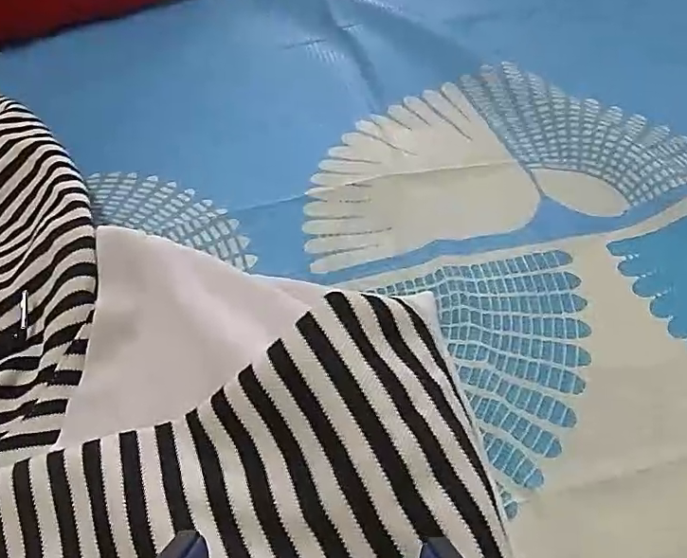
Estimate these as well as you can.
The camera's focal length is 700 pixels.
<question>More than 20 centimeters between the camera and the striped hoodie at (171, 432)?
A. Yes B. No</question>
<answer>A. Yes</answer>
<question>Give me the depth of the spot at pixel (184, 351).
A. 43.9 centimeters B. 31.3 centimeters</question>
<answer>B. 31.3 centimeters</answer>
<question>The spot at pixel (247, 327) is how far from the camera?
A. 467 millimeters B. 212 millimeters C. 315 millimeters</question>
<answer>C. 315 millimeters</answer>
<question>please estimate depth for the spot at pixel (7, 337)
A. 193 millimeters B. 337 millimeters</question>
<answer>B. 337 millimeters</answer>
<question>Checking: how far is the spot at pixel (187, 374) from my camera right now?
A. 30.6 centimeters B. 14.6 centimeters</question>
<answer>A. 30.6 centimeters</answer>
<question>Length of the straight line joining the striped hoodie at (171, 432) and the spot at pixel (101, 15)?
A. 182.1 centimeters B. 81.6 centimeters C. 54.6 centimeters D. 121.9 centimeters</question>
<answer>C. 54.6 centimeters</answer>
